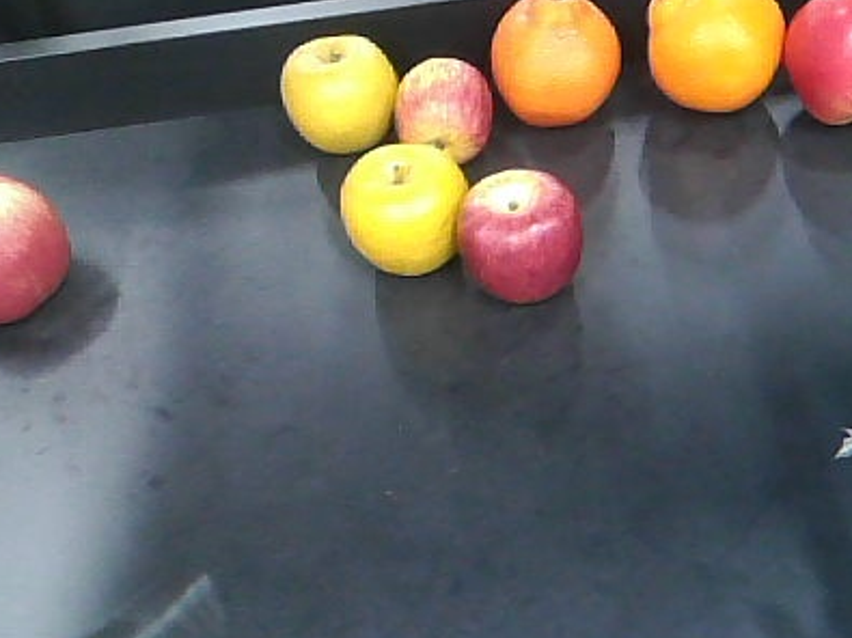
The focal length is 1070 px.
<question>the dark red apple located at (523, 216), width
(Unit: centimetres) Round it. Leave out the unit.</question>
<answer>7</answer>
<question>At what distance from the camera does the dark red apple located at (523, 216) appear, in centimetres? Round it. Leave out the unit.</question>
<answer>61</answer>
